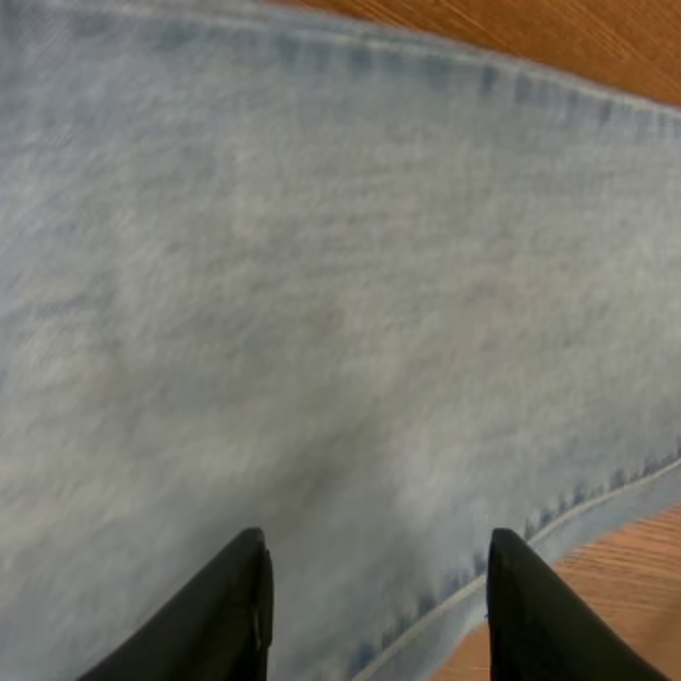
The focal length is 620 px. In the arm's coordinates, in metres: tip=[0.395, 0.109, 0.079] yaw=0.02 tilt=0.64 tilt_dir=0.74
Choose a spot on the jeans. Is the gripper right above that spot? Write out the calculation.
Jeans: pixel (244, 265)
Going straight down, the gripper lands at: (219, 443)
Gap right in the picture ≈ 0.008 m
Gap up in the picture ≈ 0.052 m
Picture right, in the arm's axes = (cos(yaw), sin(yaw)) = (cos(0.02), sin(0.02)) = (1.000, 0.020)
Picture up, in the arm's axes = (-sin(yaw), cos(yaw)) = (-0.020, 1.000)
Move = gap right × picture right + gap up × picture up = 0.008 × (1.000, 0.020) + 0.052 × (-0.020, 1.000) = (0.007, 0.052) m
New position = tip + move = (0.395, 0.109) + (0.007, 0.052) = (0.402, 0.161) m
Length of the move = √(0.007² + 0.052²) = 0.052 m
Lined up (within 0.02 m)? 0.052 ≥ 0.02, so no
